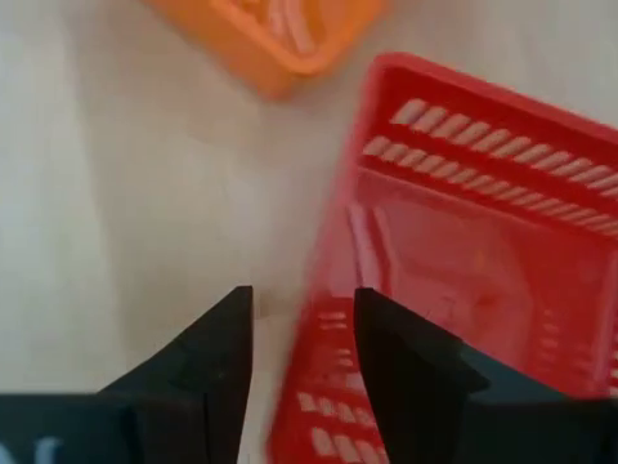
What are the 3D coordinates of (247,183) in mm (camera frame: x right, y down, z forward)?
(-23, -18, 157)

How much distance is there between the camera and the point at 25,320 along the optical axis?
137 millimetres

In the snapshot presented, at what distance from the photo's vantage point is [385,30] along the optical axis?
0.569 ft

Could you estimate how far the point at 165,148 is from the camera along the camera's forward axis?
0.498 ft

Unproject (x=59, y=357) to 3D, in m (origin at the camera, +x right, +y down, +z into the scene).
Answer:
(-0.086, 0.044, 0.138)

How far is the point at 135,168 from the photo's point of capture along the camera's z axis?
0.149m

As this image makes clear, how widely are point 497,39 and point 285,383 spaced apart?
0.539 ft

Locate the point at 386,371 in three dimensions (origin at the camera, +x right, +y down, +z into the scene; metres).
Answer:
(0.016, 0.029, 0.088)

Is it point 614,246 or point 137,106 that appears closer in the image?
point 137,106

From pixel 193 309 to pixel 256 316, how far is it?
0.075 ft

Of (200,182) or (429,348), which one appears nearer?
(429,348)

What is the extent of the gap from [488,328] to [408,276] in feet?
0.125

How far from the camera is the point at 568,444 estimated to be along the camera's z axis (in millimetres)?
44

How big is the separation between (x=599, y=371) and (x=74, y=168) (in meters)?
0.218

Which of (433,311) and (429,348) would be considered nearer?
(429,348)

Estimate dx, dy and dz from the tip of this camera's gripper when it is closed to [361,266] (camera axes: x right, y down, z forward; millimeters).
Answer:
(19, -6, 52)

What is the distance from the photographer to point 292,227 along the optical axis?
0.521 ft

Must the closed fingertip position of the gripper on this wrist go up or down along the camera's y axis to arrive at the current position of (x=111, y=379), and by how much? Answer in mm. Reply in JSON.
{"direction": "down", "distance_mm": 33}

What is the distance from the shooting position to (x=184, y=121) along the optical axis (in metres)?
0.154

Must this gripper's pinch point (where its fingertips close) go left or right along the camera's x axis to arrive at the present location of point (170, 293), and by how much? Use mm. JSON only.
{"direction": "left", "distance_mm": 50}

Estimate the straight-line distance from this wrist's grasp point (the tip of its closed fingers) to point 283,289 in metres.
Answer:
0.048

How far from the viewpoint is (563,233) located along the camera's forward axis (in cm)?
18.1

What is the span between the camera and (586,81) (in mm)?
190

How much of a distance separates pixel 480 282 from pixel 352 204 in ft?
0.196

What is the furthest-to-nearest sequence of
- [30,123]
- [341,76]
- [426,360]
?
[341,76] > [30,123] > [426,360]

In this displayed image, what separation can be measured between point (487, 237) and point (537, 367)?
0.055m

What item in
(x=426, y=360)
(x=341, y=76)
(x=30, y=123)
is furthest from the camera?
(x=341, y=76)
